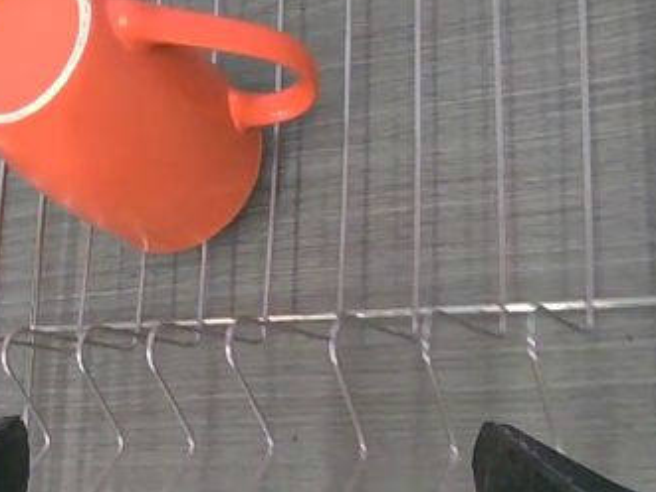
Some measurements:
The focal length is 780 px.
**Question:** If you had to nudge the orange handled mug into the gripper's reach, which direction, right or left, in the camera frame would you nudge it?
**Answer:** right

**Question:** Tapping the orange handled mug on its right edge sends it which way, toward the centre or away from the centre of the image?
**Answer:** away from the centre

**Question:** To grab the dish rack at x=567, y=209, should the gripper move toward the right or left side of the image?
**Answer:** right

